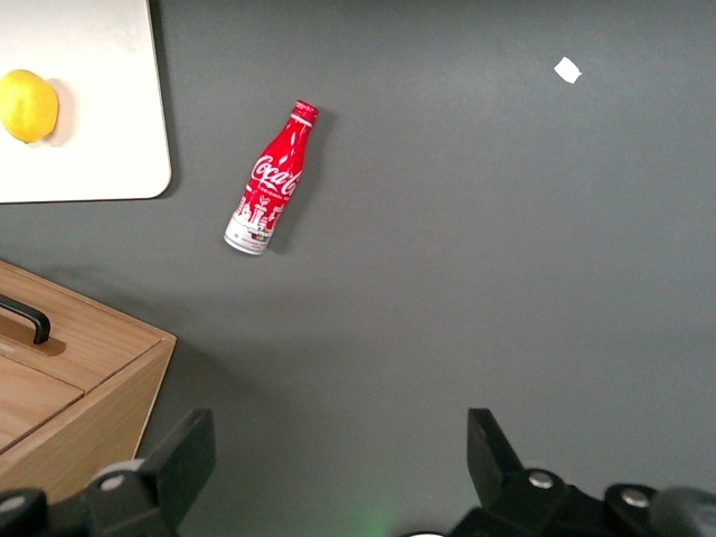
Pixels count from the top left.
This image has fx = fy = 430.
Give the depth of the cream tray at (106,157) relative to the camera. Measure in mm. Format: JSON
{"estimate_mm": 543}
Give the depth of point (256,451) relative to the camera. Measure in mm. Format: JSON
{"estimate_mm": 632}
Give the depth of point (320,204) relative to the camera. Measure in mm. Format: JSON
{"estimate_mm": 543}
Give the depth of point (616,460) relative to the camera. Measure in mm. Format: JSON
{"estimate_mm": 604}
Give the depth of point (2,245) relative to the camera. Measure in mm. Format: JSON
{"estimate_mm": 583}
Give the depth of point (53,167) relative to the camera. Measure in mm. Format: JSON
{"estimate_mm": 551}
